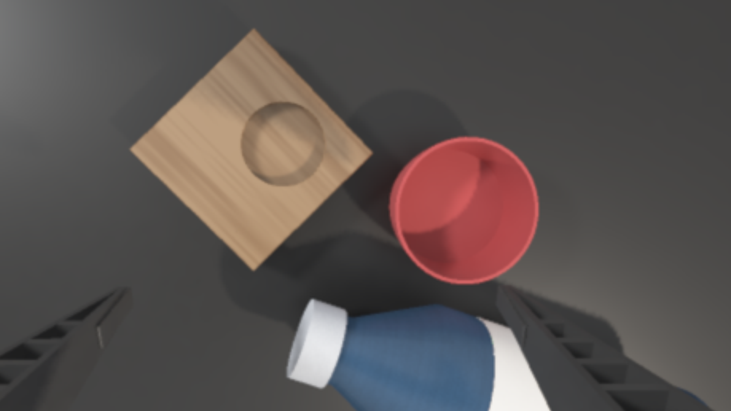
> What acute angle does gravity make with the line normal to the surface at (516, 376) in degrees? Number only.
38
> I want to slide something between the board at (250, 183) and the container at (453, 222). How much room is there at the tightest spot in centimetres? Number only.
1.4
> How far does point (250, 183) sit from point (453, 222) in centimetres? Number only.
8.8
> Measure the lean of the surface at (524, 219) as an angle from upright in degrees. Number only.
5
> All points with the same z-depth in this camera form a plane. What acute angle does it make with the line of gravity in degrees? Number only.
80
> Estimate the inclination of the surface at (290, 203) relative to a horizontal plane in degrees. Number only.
0
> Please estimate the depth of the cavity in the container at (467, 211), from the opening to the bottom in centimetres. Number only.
2.3
